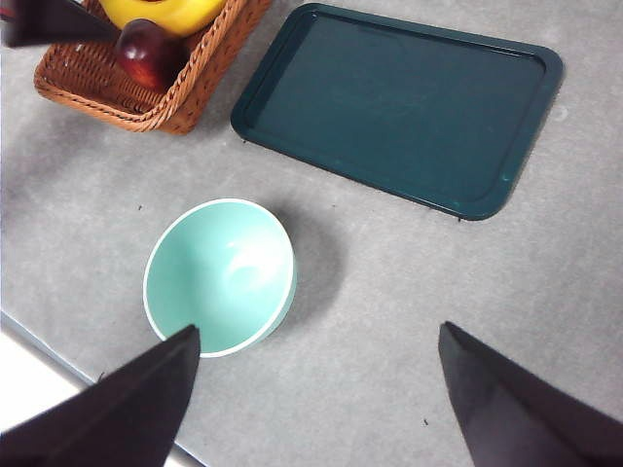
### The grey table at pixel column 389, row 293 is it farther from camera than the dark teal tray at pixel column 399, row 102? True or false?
False

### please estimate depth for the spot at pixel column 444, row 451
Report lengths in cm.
29.2 centimeters

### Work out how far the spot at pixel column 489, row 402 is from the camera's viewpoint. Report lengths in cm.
9.3 centimeters

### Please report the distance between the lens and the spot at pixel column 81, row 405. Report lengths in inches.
3.2 inches

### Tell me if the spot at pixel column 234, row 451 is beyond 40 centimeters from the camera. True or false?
False

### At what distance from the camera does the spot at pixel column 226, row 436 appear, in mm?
334 millimeters

